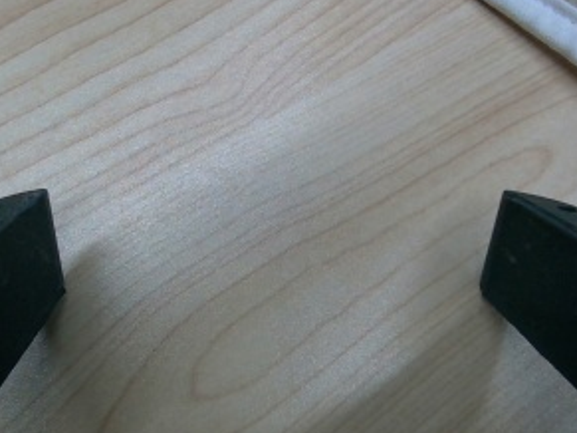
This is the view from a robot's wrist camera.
(1) What's the depth to the spot at pixel column 433, row 241 in cm?
Solution: 10.4 cm.
(2) Find the depth of the spot at pixel column 76, row 394. I need it in cm.
Solution: It's 8.2 cm away.
(3) Compute the depth of the spot at pixel column 564, row 364 in camera coordinates. I need it in cm.
Solution: The camera is 6.9 cm from the spot at pixel column 564, row 364.
(4) Quick one: the spot at pixel column 44, row 275 nearer the lens than the spot at pixel column 18, row 80? Write 1 for yes and 0 for no.
Solution: 1
(5) Does the spot at pixel column 530, row 358 sit beyond the 20 cm mark from the camera? Write 1 for yes and 0 for no.
Solution: 0
(6) Let me check the distance from the spot at pixel column 215, row 302 to the spot at pixel column 18, row 80. I need it in cm.
Solution: The distance is about 7.9 cm.
(7) How far does the spot at pixel column 215, row 302 lie from the point of view of this shot in cm?
Solution: Estimated at 9.3 cm.
